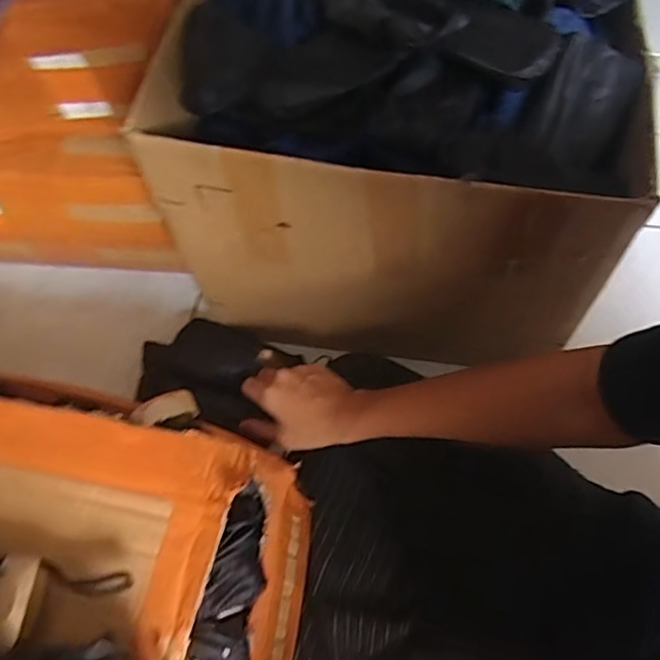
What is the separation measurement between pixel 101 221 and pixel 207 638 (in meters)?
0.495

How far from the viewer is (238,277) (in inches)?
24.61

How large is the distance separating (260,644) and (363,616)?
0.106 metres

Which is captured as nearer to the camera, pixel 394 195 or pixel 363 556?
pixel 394 195

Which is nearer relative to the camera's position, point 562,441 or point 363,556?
point 562,441

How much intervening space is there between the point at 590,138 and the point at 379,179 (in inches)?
7.90

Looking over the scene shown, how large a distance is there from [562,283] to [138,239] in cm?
51.5

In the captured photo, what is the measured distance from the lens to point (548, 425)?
43.8cm

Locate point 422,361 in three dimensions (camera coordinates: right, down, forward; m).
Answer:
(0.118, 0.039, 0.748)

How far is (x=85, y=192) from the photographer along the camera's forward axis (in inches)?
26.75

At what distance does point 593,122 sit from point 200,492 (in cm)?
43.9

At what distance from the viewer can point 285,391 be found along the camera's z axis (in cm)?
58.0

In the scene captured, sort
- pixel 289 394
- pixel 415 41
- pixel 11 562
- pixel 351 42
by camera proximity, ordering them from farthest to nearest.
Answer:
pixel 289 394 → pixel 351 42 → pixel 415 41 → pixel 11 562

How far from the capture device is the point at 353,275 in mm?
571

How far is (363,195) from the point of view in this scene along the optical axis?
47.3 cm

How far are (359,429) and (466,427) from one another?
10.2 centimetres

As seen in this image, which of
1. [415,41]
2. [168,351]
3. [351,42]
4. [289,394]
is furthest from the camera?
[168,351]

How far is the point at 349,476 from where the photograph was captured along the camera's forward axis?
22.33 inches

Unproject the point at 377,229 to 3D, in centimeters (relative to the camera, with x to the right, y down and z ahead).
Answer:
(4.2, -8.8, 50.6)

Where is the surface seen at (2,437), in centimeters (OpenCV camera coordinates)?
(-24.0, 7.7, 46.2)

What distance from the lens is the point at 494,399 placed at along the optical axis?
46.0cm

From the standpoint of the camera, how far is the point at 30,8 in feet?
1.842
